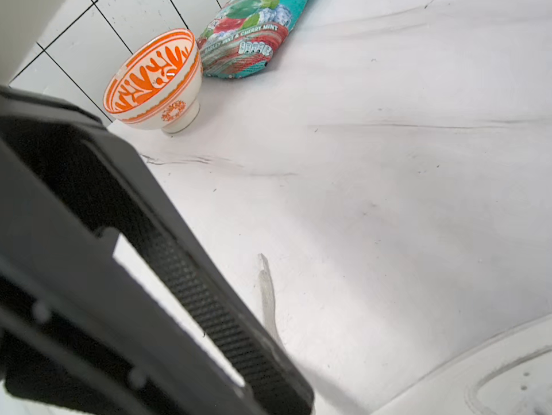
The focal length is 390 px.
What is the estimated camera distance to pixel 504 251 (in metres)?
0.21

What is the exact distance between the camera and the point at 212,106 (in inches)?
16.80

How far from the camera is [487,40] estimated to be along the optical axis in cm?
30.1

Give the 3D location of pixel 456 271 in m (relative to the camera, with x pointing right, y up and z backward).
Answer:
(0.100, -0.034, -0.212)

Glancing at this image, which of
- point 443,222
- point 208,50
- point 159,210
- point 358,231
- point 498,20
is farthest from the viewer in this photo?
point 208,50

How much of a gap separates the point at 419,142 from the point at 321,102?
0.10 meters

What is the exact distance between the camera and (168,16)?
546mm

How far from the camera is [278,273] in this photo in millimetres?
265

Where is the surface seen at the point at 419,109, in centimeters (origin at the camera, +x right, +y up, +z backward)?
(10.5, 6.5, -29.2)

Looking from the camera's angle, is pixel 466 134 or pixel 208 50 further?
pixel 208 50

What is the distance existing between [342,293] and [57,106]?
0.19m

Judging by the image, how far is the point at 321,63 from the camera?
0.38m

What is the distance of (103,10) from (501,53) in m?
0.45

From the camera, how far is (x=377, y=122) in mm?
303

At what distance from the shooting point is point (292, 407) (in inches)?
2.95

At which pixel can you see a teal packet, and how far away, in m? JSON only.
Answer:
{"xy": [256, 24], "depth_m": 0.421}

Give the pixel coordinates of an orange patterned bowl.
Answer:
(155, 77)

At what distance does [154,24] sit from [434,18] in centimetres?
36.6

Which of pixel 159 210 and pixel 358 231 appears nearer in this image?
pixel 159 210
